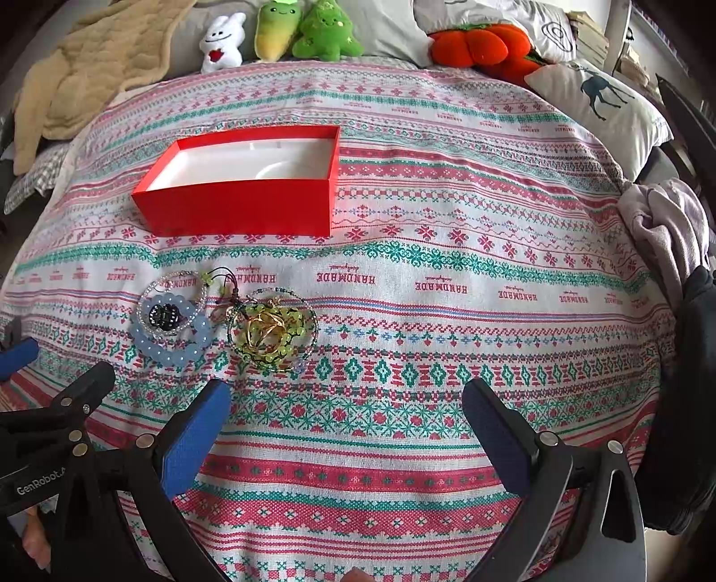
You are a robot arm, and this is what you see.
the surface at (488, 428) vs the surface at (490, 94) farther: The surface at (490, 94).
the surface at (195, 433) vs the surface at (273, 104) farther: The surface at (273, 104).
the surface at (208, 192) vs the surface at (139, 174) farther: The surface at (139, 174).
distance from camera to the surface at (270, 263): 196 mm.
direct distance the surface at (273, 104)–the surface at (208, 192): 269 mm.
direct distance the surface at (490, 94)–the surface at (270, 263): 472 mm.
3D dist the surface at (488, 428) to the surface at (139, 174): 423 mm.
